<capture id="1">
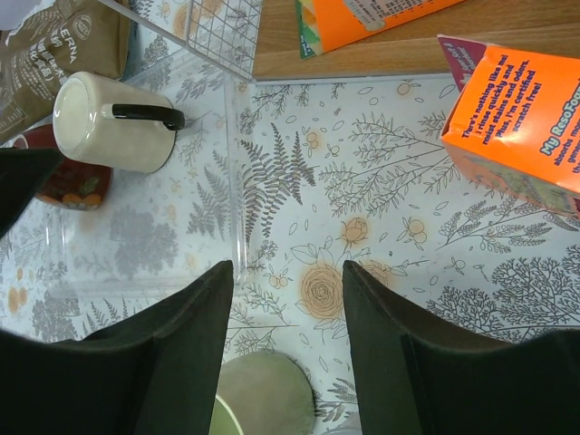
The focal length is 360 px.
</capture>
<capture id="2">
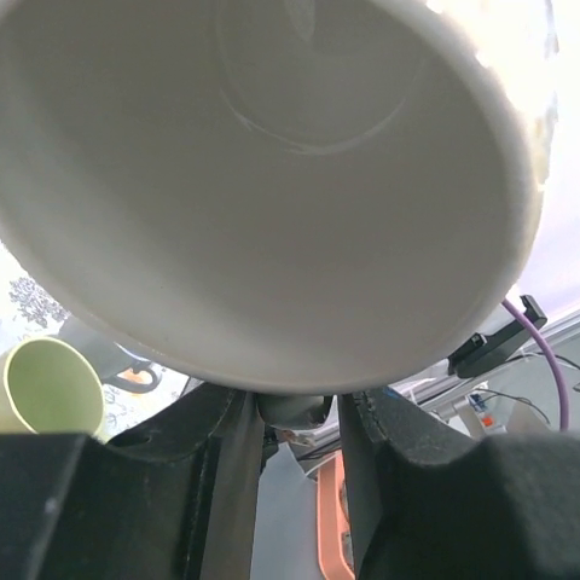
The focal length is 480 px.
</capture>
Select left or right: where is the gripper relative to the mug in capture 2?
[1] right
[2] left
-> [1] right
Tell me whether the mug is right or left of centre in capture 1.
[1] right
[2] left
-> [2] left
